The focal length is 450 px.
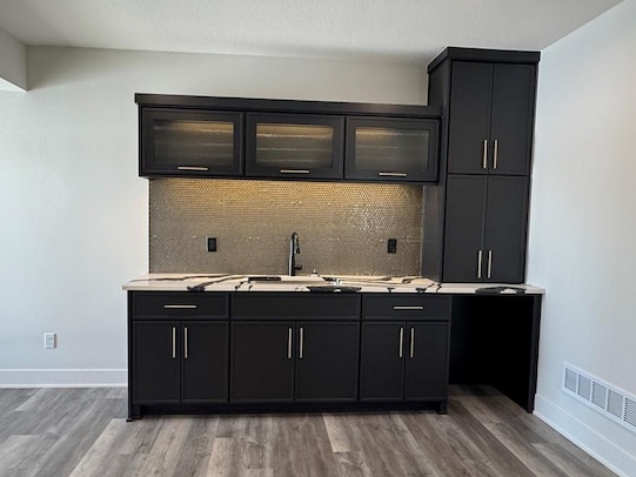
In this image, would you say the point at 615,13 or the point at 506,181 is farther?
the point at 506,181

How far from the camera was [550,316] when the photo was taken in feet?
10.1

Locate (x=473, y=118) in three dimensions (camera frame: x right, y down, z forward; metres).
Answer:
(1.09, -0.85, 3.27)

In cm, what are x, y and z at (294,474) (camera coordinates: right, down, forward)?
(-12, 122, 231)

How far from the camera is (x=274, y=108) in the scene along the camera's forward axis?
10.3 feet

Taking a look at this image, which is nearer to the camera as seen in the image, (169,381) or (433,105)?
(169,381)

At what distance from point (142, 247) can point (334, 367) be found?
1.71 metres

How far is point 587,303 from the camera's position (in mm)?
2752

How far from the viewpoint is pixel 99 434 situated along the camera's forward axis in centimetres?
267

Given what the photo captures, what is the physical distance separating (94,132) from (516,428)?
3629mm

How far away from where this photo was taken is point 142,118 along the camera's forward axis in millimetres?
3046

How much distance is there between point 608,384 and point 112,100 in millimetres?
3762

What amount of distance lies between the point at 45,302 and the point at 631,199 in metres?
3.93

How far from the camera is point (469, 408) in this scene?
10.7 feet

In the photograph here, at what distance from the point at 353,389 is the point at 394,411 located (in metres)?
0.38

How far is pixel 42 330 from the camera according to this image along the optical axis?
3.40m

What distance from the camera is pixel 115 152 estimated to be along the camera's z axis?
3400mm

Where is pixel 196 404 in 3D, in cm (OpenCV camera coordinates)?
(-80, 110, 293)

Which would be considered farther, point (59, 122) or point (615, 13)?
point (59, 122)

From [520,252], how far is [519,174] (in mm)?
561

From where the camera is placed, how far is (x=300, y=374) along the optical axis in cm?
299
